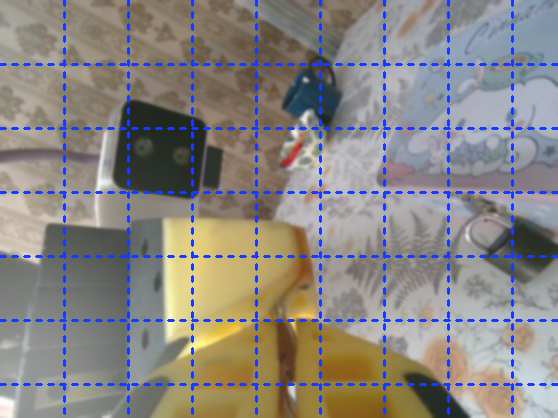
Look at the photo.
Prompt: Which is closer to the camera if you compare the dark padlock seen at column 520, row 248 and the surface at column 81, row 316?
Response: surface at column 81, row 316

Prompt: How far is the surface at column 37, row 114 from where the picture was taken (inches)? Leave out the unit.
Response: 25.8

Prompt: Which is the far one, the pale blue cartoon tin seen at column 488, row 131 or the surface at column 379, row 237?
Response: surface at column 379, row 237

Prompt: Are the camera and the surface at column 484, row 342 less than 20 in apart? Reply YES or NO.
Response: YES

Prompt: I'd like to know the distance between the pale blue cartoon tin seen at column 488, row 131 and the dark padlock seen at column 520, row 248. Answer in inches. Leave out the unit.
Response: 2.9

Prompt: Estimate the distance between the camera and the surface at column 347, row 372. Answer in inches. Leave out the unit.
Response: 2.8

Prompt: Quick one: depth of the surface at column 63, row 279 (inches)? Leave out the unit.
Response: 4.8

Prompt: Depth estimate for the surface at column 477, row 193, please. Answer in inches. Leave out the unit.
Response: 7.5

